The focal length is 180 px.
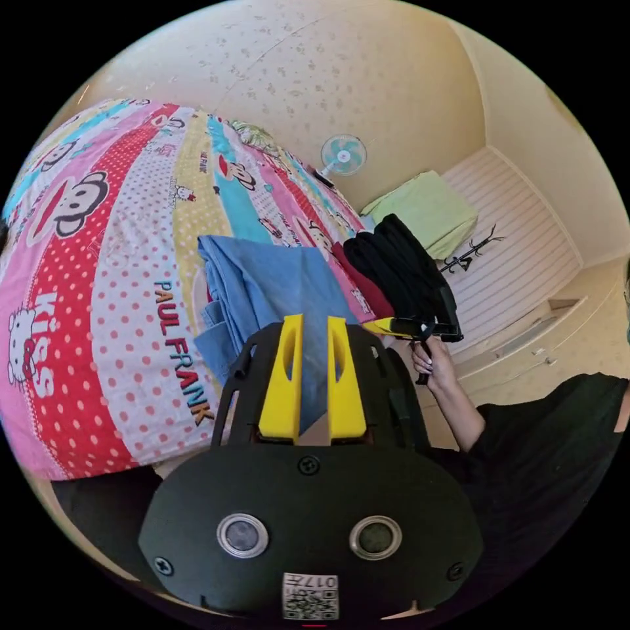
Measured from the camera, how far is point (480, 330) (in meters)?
1.696

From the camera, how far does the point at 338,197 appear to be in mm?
1224

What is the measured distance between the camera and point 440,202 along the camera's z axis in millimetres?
1536

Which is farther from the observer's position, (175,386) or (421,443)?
(421,443)

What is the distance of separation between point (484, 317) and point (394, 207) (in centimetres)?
167.6

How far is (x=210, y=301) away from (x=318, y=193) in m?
1.023

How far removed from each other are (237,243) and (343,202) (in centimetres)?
127.2

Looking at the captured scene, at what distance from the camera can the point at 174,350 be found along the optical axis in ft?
0.498

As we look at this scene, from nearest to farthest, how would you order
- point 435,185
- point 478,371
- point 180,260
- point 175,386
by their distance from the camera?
1. point 175,386
2. point 180,260
3. point 478,371
4. point 435,185

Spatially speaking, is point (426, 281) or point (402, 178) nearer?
point (426, 281)

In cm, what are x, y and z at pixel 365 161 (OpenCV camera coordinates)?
(35.5, -123.0, 107.0)

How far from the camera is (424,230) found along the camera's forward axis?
5.482ft

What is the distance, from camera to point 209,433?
0.515ft

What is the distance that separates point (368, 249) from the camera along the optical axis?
1.759 feet

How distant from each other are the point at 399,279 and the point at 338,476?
56.9 centimetres

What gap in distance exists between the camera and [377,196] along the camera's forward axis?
6.117 ft

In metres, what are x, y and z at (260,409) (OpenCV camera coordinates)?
(-0.024, 0.035, 0.068)

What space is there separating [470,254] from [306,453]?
2.432 m

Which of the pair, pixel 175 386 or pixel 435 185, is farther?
pixel 435 185

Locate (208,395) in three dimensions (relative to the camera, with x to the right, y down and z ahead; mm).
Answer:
(-114, 75, 163)

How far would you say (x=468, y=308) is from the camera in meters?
1.752

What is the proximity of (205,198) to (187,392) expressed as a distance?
36.6 cm

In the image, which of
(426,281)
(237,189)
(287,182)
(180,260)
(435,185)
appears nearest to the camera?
(180,260)
